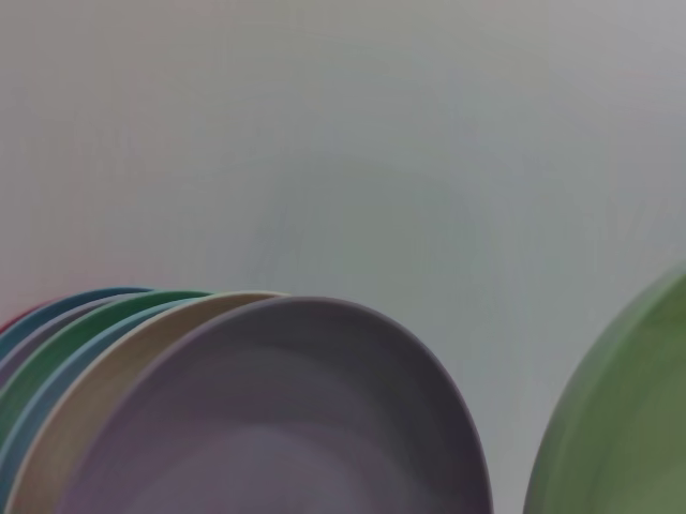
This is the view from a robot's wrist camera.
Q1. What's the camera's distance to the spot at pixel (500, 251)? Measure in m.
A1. It's about 0.483 m away.

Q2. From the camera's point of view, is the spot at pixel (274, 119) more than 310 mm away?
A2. Yes

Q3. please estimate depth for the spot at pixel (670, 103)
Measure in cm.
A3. 53.7 cm from the camera.

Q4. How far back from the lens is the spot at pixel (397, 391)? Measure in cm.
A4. About 27.7 cm.

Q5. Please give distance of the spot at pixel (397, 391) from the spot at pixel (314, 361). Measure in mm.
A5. Roughly 44 mm.

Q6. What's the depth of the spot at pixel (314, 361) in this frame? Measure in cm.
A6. About 25.6 cm from the camera.

